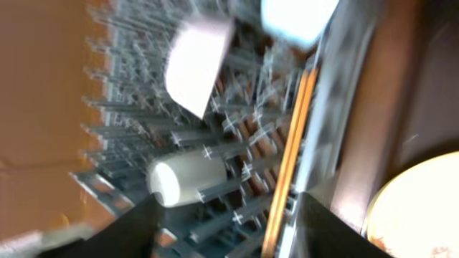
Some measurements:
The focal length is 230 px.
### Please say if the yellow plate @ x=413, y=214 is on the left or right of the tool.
Right.

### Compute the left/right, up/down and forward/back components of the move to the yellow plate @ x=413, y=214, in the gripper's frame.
Right 6.9 inches / down 3.7 inches / forward 3.7 inches.

